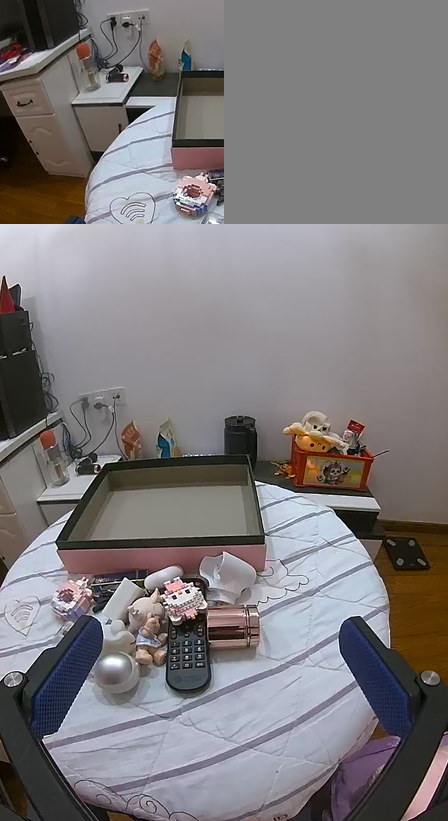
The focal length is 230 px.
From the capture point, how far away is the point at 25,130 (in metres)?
1.246

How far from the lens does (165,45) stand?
1263 mm

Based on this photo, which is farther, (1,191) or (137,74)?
(1,191)

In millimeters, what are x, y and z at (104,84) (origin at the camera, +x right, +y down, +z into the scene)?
(-46, -156, 1290)

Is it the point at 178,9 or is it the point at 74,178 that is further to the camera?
the point at 74,178

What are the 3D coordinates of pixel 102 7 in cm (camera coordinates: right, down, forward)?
(-9.1, -61.8, 127.9)

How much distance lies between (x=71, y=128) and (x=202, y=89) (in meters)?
0.868

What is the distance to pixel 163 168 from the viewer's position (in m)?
0.345

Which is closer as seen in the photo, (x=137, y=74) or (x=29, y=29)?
(x=29, y=29)

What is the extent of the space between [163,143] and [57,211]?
1045 millimetres

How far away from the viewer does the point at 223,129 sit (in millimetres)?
381

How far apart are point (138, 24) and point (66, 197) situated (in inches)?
41.81

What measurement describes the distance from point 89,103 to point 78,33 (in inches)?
17.23

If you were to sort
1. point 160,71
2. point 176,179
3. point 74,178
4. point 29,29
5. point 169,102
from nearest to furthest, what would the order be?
point 176,179, point 169,102, point 29,29, point 160,71, point 74,178

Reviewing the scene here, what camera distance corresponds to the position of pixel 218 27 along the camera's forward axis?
3.581 ft

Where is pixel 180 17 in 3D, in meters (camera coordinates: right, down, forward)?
(0.332, -0.528, 1.147)

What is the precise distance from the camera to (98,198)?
0.331 m

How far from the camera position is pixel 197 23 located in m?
1.125

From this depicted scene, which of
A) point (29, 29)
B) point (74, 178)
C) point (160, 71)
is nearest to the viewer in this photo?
point (29, 29)

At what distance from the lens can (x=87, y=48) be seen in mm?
1157

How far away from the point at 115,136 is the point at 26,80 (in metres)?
0.569

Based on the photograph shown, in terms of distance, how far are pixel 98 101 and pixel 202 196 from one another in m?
0.935

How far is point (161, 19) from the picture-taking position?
3.910ft
